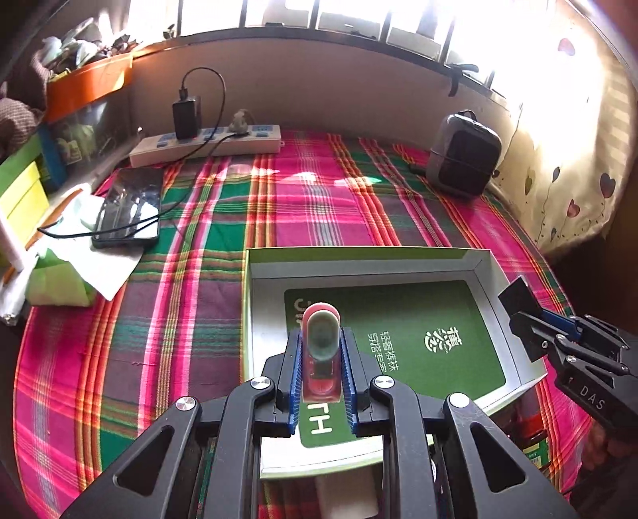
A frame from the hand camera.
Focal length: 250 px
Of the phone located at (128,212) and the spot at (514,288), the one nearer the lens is the spot at (514,288).
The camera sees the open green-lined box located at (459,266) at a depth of 0.226 m.
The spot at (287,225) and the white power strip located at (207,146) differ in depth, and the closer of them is the spot at (287,225).
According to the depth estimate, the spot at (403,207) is 0.301 m from the camera.
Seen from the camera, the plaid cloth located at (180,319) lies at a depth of 0.164 m.
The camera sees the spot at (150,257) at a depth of 0.193 m.
